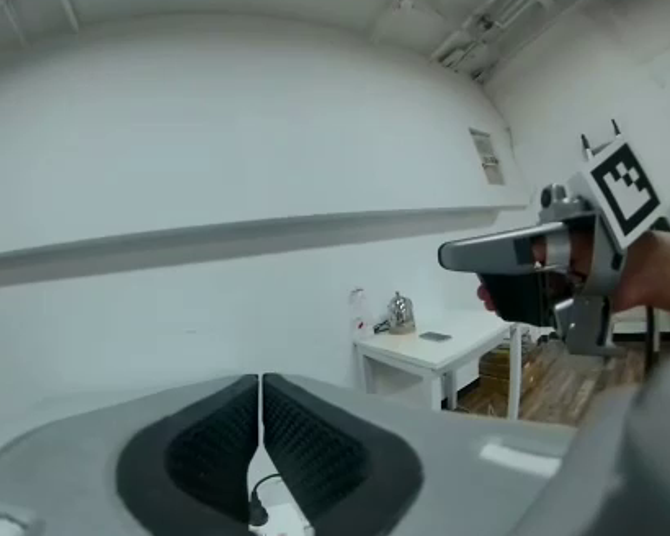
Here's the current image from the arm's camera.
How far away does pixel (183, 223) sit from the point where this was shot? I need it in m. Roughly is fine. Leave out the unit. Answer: 0.95
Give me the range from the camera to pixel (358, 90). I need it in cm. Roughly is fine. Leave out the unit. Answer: 156
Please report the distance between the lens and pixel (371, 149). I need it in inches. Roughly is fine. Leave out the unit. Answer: 60
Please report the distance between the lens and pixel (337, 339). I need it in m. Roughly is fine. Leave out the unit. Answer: 1.41
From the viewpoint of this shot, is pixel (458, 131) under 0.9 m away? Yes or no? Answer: No.
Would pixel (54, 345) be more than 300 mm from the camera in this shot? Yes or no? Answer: Yes.
